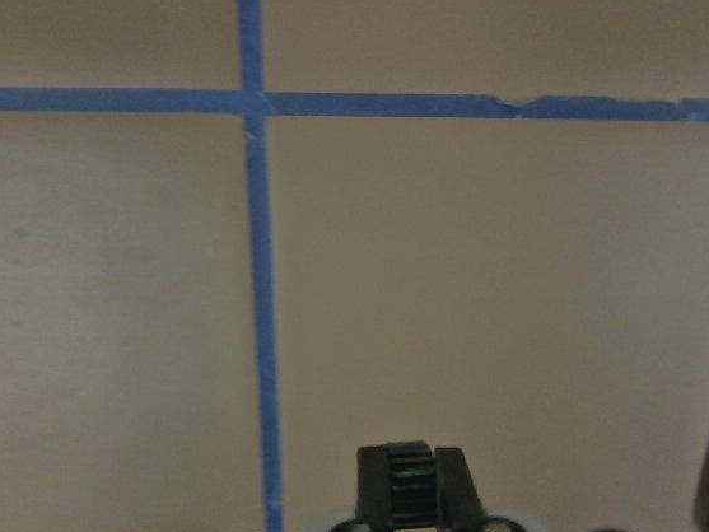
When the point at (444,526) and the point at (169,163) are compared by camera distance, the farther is the point at (169,163).
